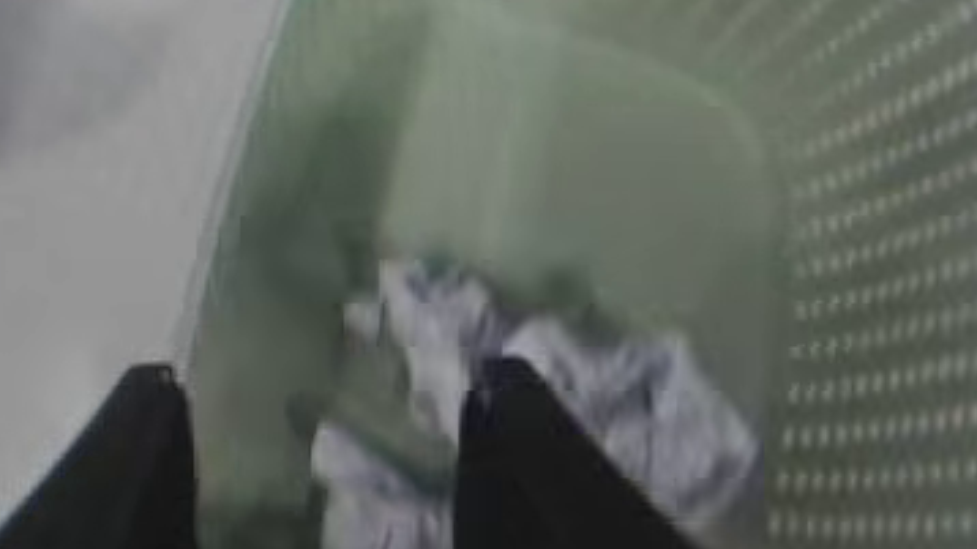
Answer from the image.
Looking at this frame, how far are the fingertips from the crumpled waste paper at 536,419?
1.0 inches in a straight line.
